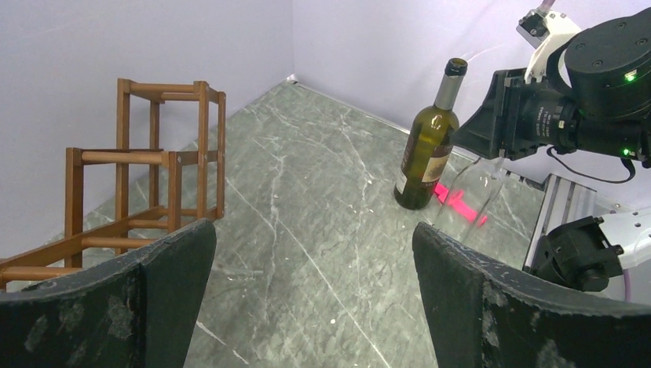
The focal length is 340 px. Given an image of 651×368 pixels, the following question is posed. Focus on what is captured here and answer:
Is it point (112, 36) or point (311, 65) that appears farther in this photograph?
point (311, 65)

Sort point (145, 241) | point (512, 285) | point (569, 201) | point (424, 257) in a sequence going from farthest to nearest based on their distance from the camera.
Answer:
point (569, 201), point (145, 241), point (424, 257), point (512, 285)

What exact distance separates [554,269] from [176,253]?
22.68 inches

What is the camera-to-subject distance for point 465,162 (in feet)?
2.504

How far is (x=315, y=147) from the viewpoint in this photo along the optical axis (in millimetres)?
770

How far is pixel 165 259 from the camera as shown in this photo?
0.102 metres

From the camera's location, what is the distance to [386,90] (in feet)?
2.800

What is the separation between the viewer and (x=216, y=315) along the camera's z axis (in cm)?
51.0

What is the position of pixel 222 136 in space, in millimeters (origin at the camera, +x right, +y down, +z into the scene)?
(-187, -87, 616)

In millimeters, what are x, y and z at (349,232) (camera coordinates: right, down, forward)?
(43, 89, 621)

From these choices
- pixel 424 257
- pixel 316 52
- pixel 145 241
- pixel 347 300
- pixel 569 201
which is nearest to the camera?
pixel 424 257

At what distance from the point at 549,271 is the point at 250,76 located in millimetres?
746

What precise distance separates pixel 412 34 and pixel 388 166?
291mm

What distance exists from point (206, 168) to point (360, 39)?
508 millimetres

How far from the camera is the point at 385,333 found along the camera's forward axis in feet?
1.645

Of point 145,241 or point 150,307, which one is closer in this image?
point 150,307

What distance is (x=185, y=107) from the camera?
72.0cm

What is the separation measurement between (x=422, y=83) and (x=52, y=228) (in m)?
0.793

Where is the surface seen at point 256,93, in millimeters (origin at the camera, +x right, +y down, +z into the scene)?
(-181, -236, 888)

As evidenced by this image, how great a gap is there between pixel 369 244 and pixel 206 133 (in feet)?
1.083

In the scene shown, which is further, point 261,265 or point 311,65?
point 311,65

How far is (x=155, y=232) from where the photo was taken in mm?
601

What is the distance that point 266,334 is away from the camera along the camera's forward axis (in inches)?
19.46
